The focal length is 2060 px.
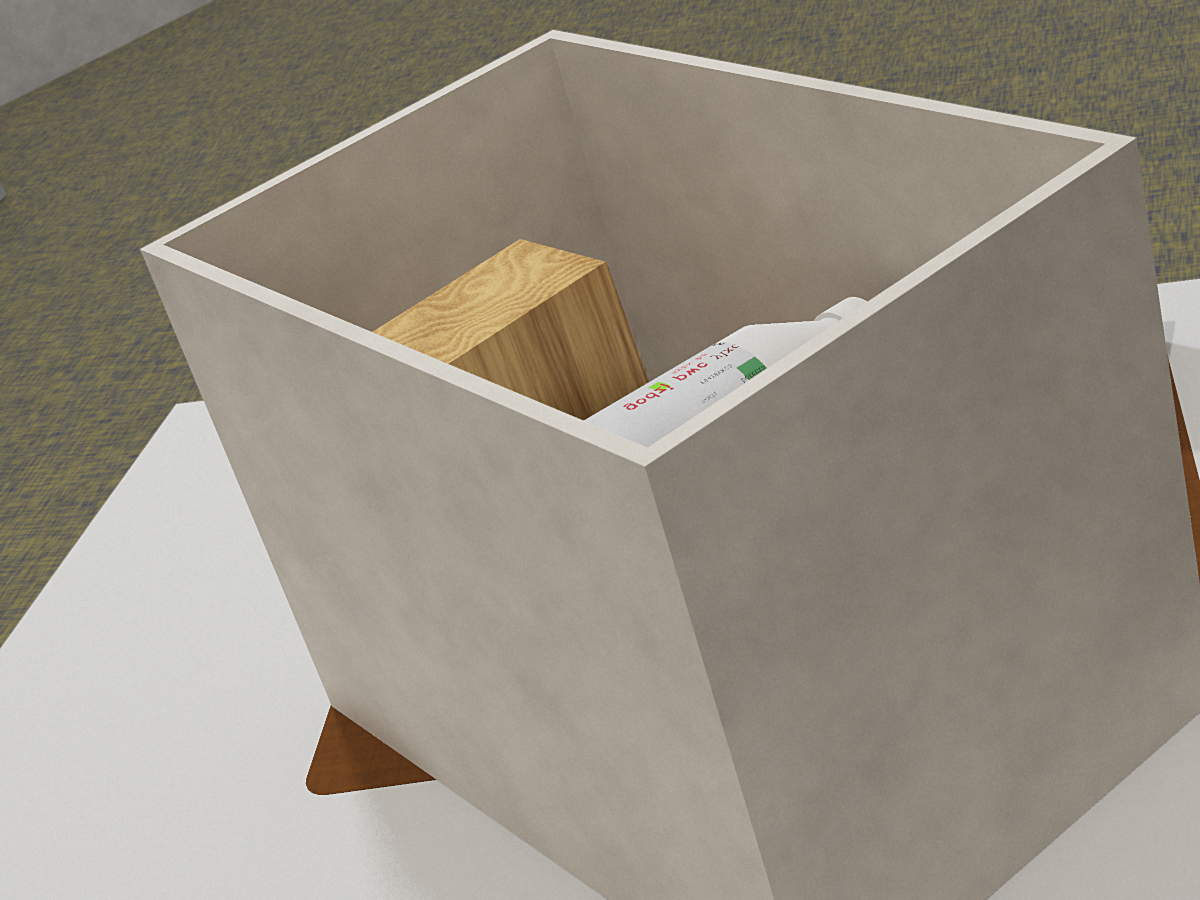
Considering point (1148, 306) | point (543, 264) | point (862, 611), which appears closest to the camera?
point (862, 611)

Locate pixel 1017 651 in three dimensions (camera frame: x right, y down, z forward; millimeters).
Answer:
(133, 64, 655)

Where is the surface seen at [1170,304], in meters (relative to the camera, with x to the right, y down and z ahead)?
(0.268, -0.068, 0.970)

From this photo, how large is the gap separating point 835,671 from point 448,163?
1.033 feet

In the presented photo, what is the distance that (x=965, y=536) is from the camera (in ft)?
2.049

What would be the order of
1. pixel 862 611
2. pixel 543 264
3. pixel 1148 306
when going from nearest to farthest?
pixel 862 611, pixel 1148 306, pixel 543 264

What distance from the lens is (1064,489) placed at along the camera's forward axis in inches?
25.52

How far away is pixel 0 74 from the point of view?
3.865 meters

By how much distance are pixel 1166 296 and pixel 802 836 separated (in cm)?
45.8

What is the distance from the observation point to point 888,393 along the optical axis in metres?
0.587

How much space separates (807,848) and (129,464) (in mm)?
1966

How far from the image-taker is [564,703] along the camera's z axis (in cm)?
66.5

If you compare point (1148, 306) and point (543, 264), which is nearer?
point (1148, 306)

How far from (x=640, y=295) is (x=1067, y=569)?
11.28 inches

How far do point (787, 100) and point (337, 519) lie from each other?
22.1cm

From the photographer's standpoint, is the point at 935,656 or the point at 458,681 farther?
the point at 458,681

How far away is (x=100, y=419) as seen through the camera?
2.606 meters

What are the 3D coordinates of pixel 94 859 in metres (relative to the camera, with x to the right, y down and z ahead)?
(-0.202, 0.164, 0.826)

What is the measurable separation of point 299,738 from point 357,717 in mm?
28

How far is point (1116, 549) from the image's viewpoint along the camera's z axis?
0.673 m

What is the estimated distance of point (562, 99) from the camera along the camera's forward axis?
33.62 inches

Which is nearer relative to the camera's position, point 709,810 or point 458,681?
point 709,810

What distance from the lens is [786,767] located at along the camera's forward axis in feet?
1.977
